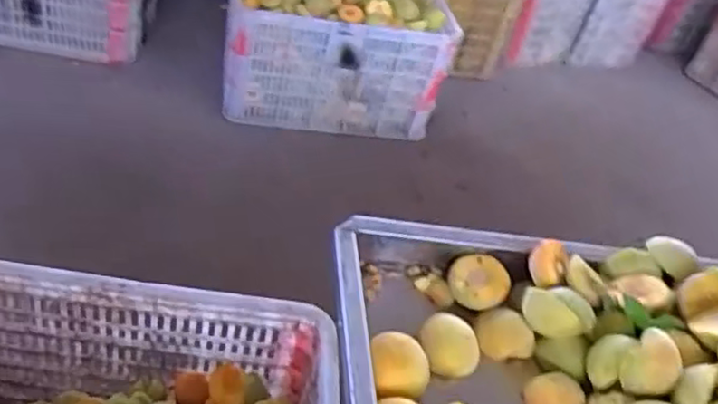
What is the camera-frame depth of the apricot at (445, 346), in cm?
66.7
